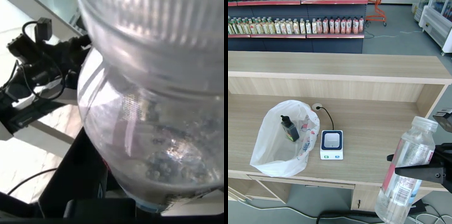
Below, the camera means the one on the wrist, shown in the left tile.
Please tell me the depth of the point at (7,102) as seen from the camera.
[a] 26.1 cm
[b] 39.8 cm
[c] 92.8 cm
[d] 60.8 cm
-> [d]
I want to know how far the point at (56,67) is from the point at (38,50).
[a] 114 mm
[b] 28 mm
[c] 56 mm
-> [c]
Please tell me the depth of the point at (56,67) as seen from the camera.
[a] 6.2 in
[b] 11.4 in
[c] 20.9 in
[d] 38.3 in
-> [c]
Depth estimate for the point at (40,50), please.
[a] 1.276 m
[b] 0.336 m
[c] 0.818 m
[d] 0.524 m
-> [d]
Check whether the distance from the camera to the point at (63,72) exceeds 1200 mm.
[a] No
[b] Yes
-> [a]
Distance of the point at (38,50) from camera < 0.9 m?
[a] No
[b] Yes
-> [b]
